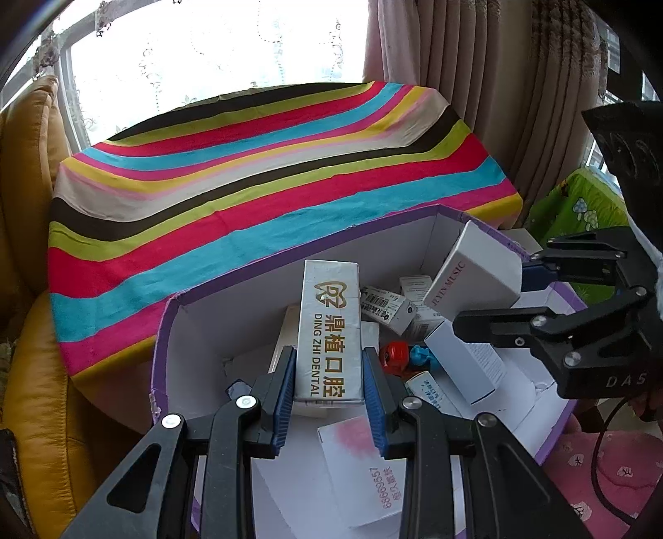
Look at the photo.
Operator: Estimate depth: point (463, 438). Round it.
Robot: 2 inches
Operator: Work out whether point (271, 112) or point (269, 295) is the more distant one.
A. point (269, 295)
B. point (271, 112)
Robot: B.
Operator: How far away does point (213, 347) sit from the point where this was shot?
A. 9 inches
B. 23 inches
C. 37 inches
D. 14 inches
Robot: A.
Operator: Looking at this photo, is point (501, 446) farther from the camera than point (422, 331)?
A. No
B. Yes
Robot: A.
